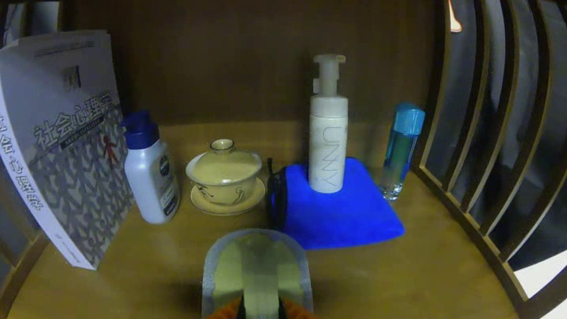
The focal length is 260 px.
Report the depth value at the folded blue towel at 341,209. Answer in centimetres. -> Around 27.1 centimetres
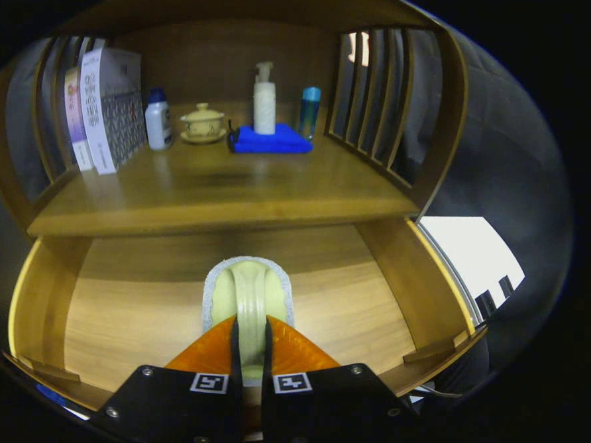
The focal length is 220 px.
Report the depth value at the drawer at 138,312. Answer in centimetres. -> Around 19.2 centimetres
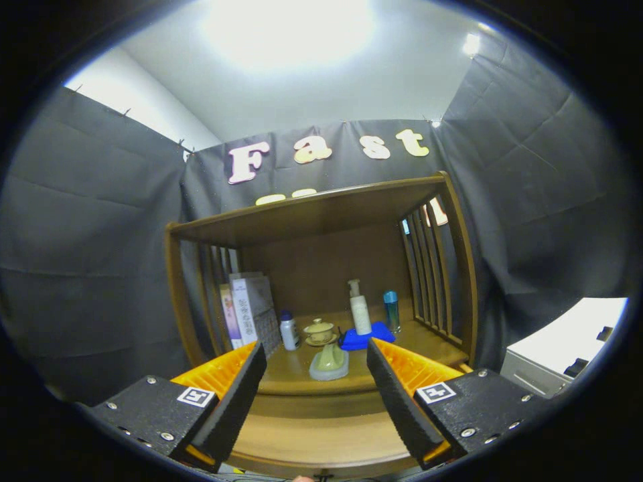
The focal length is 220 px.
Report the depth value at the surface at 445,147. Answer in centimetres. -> Around 126.5 centimetres
